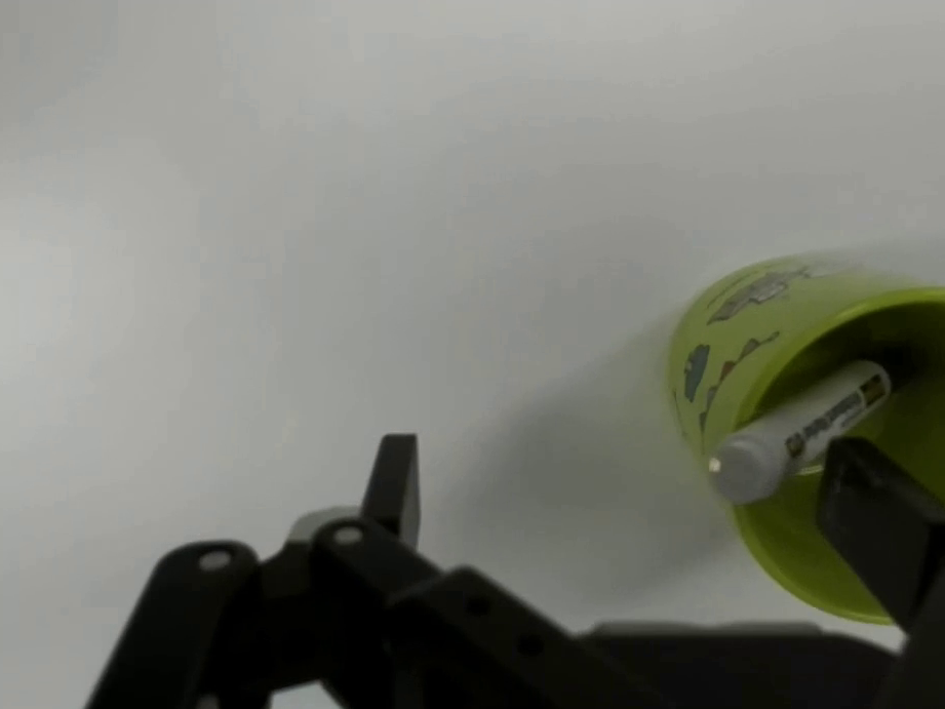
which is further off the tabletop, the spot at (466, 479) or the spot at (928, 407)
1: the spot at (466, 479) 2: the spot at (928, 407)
2
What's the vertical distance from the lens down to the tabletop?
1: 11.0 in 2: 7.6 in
1
